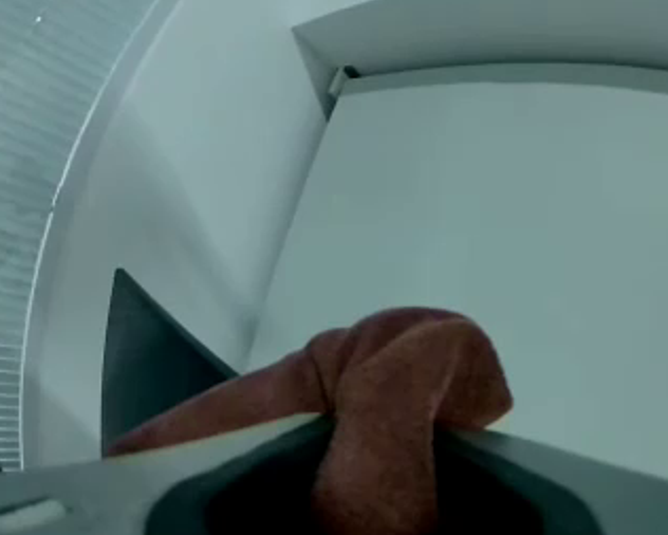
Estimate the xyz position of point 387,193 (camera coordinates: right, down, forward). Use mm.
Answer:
(95, -134, 556)

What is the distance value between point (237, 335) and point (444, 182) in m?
0.55

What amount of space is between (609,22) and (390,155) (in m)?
0.44

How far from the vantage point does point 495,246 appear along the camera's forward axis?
0.42 meters

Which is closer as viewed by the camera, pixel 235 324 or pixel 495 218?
pixel 495 218

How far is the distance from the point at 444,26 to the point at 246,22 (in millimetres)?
392

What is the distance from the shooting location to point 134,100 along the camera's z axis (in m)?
0.46

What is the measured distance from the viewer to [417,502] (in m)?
0.08

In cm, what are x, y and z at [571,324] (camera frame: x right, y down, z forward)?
(29.9, 7.6, 33.5)

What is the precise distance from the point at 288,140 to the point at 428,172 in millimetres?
344

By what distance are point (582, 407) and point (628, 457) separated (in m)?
0.09

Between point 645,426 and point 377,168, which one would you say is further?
point 377,168

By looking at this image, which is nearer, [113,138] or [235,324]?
[113,138]

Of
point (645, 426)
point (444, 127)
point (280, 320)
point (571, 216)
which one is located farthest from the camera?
point (280, 320)

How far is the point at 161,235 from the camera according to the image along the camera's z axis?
556 millimetres

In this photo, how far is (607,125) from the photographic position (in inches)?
13.52

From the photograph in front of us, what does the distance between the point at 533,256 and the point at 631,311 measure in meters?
0.15

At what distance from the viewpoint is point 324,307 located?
58.3cm

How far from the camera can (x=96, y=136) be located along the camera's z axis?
43.8 centimetres

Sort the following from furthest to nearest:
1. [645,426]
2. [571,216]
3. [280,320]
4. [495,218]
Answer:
[280,320], [495,218], [571,216], [645,426]

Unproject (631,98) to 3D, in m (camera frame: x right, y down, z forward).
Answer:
(0.443, -0.261, 0.323)

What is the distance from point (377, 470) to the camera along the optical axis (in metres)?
0.08

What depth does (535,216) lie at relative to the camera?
39.1cm
